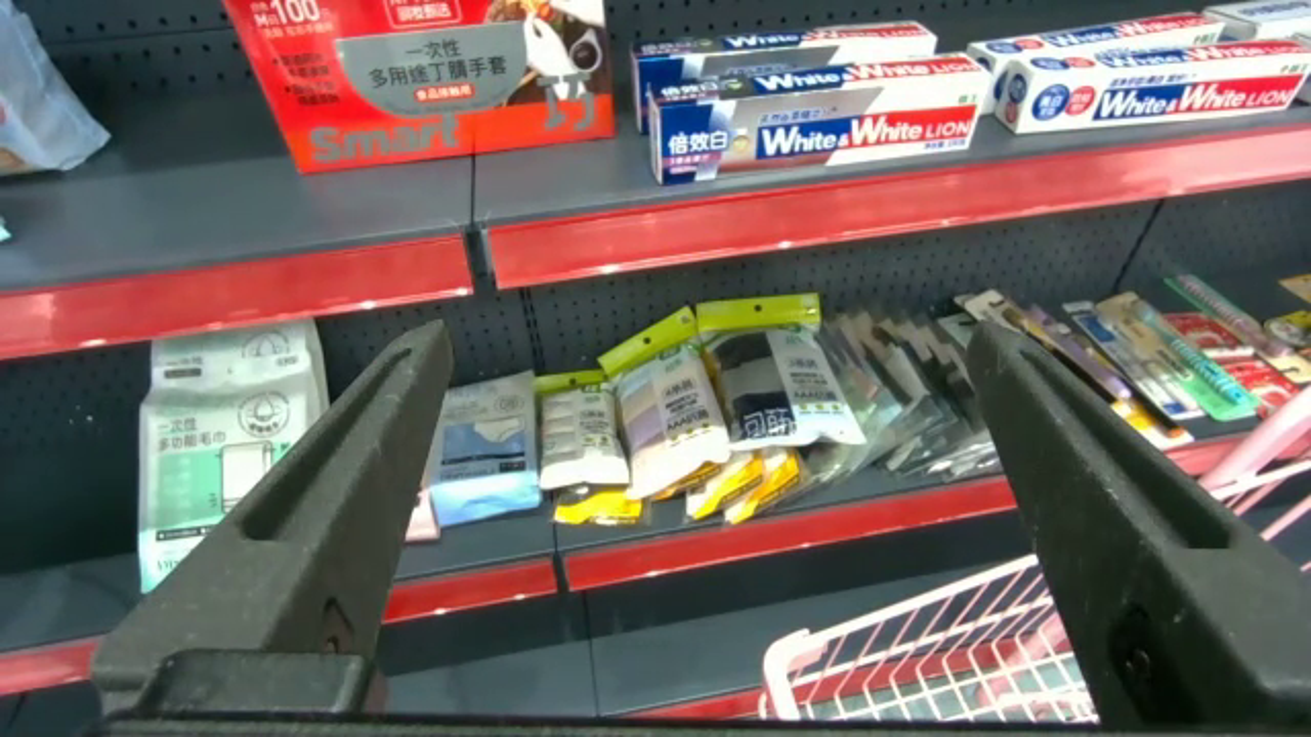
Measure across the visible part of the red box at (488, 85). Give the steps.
Actual size ≈ 23.5 cm
Opposite edges: (263, 85), (611, 85)
Apparent size = 611 - 263 = 348 px
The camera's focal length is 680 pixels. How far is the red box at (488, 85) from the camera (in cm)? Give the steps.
Depth = focal length * actual size / apparent size = 680 * 23.5 / 348 = 45.9 cm
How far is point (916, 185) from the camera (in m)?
0.467
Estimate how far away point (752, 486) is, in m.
0.727
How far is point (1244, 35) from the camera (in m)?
0.548
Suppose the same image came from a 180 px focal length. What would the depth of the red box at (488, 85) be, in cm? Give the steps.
Depth = focal length * actual size / apparent size = 180 * 23.5 / 348 = 12.2 cm
